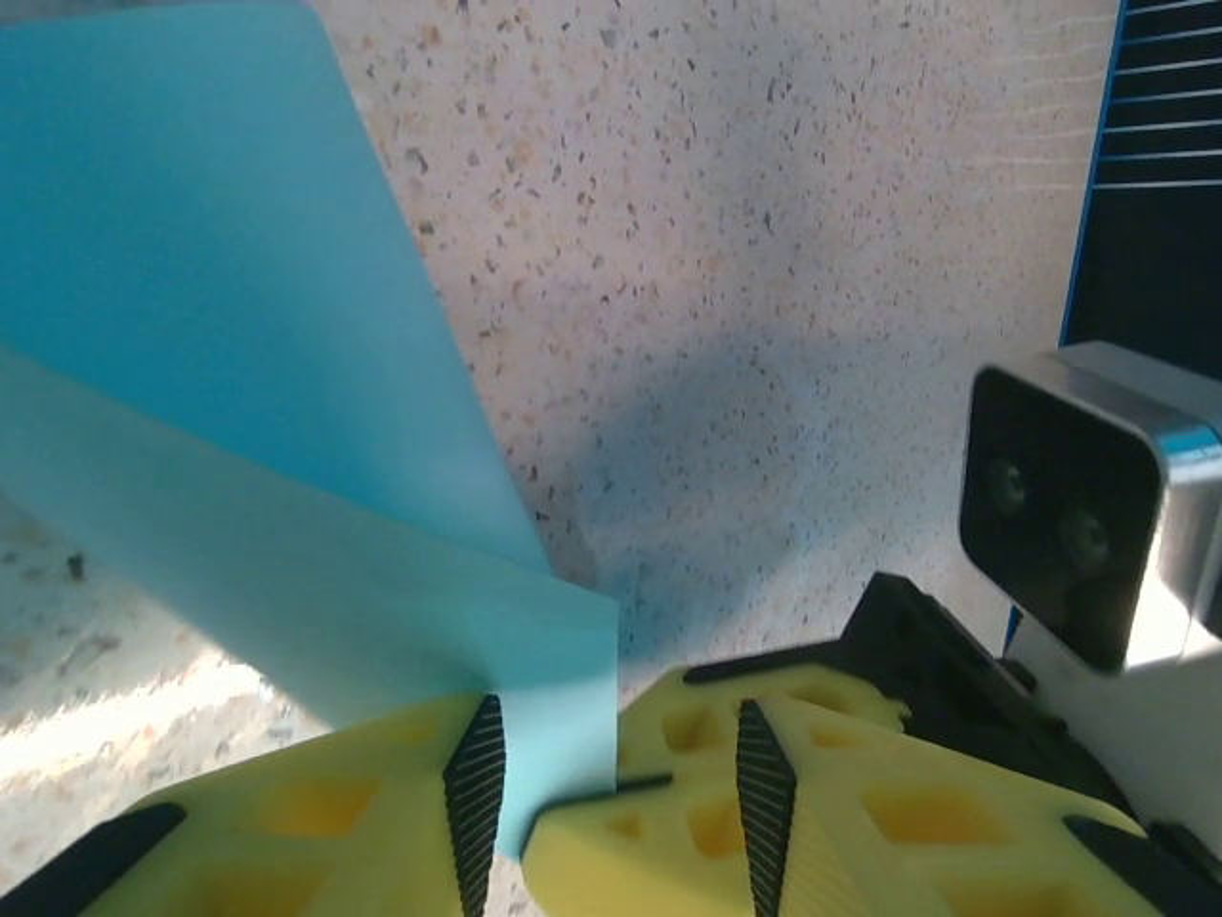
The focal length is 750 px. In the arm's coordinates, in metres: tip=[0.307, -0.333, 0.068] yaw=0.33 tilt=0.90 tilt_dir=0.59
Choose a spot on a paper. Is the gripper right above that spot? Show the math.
Paper: at (243, 415)
Spot straight below the gripper: (512, 675)
Gap right in the picture ≈ -0.017 m
Gap up in the picture ≈ 0.037 m
Picture right, in the arm's axes = (cos(yaw), sin(yaw)) = (cos(0.33), sin(0.33)) = (0.946, 0.324)
Picture up, in the arm's axes = (-sin(yaw), cos(yaw)) = (-0.324, 0.946)
Move = gap right * picture right + gap up * picture up = -0.017 * (0.946, 0.324) + 0.037 * (-0.324, 0.946) = (-0.028, 0.029) m
Target = tip + move = (0.307, -0.333) + (-0.028, 0.029) = (0.279, -0.304) m
Length of the move = sqrt((-0.028)^2 + 0.029^2) = 0.040 m
Lined up (within 0.02 m)? 0.040 >= 0.02, so no
